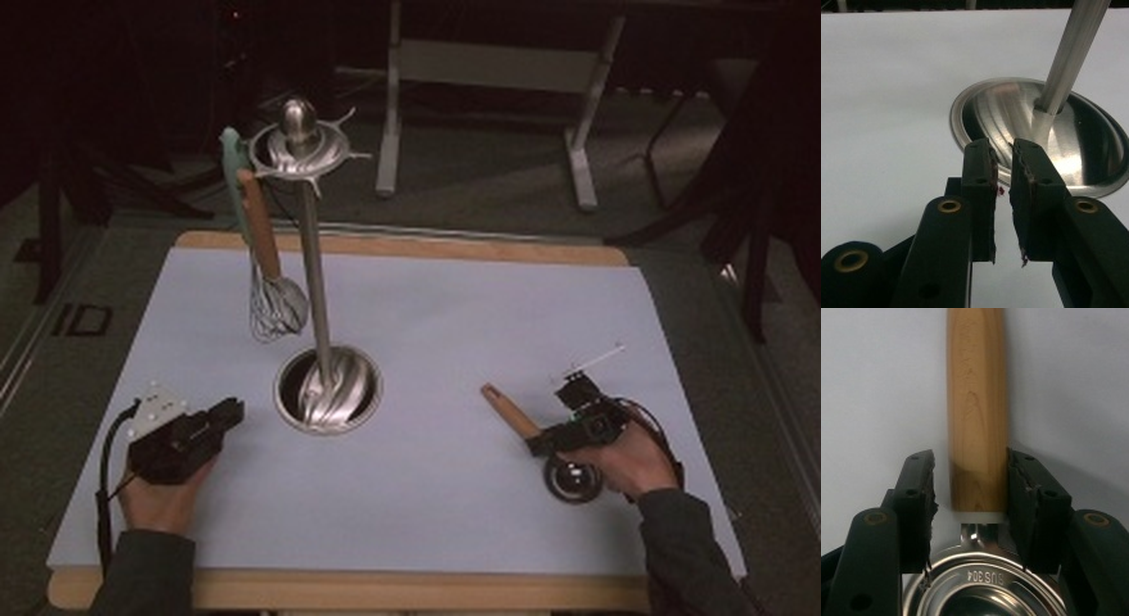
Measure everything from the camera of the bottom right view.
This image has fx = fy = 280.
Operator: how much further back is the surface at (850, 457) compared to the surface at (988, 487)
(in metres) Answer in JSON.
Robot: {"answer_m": 0.036}
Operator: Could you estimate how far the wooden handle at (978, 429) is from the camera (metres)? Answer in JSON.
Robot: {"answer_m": 0.092}
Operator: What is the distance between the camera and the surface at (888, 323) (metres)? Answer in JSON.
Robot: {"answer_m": 0.129}
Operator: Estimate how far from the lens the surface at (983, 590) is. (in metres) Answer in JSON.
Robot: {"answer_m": 0.091}
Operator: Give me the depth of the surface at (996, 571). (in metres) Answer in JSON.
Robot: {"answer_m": 0.091}
